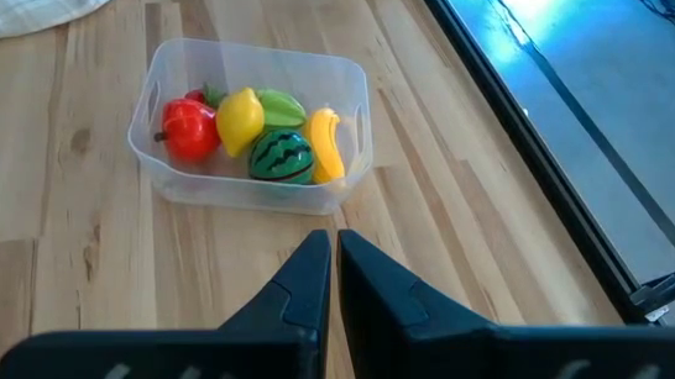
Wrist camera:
Along the camera's axes, how far is it from the red pepper @ (188, 137) to the watermelon @ (282, 156) in each of left/right, up/down and forward/back?
Right by 8.8 cm, then down by 1.8 cm, then back by 1.9 cm.
To end up at the red pepper, should the banana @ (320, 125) be nudged left or right?
Left.
Is the measured width of the red pepper above 2 cm? Return a boolean.
True
Is the gripper opening of 11 cm too narrow to fit around the watermelon? Return a boolean.
False
